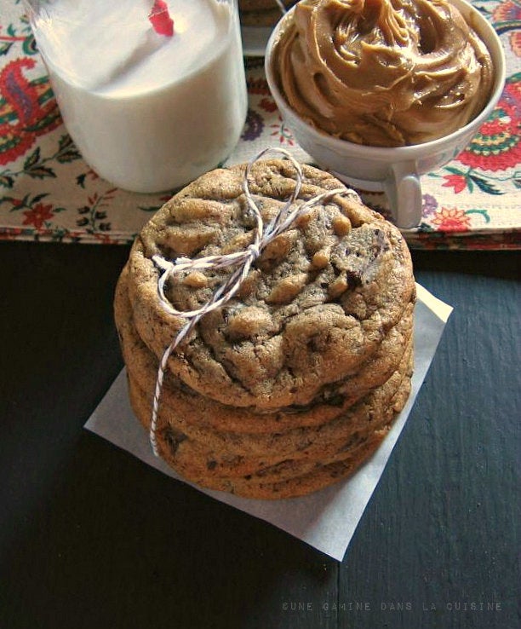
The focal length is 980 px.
Looking through the camera, the spot at pixel x=252, y=56 is about 46.7 cm away.
In this image, the depth of the white parchment paper square at x=323, y=504 is roughly 35.1 cm.
The distance between the lens and the bowl handle at x=404, y=194 is 38.3 cm.
The distance from the camera to the striped baker's twine at x=224, y=262 is 31.2 cm.
Looking at the spot at pixel x=396, y=453 and the spot at pixel x=360, y=263, the camera sits closer to the spot at pixel x=360, y=263.
The distance from the white parchment paper square at x=323, y=504 to the striped baker's twine at x=224, y=262 is 9.9 cm.
Taking depth into account, the spot at pixel x=478, y=326 and the bowl handle at x=404, y=194 are 6.2 cm apart.
The estimated depth of the spot at pixel x=478, y=326 from the camera is 39.6 cm.
